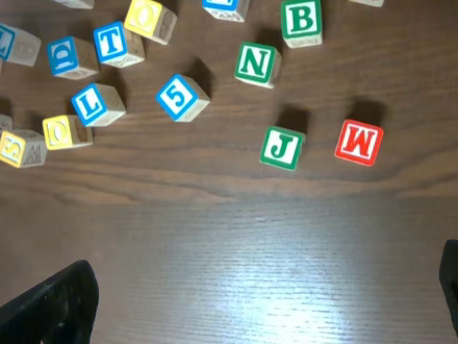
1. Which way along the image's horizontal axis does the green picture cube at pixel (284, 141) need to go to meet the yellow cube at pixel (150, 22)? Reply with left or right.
left
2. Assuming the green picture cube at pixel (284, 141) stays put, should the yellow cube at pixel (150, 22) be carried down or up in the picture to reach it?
down
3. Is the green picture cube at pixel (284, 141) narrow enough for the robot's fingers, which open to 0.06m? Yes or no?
yes
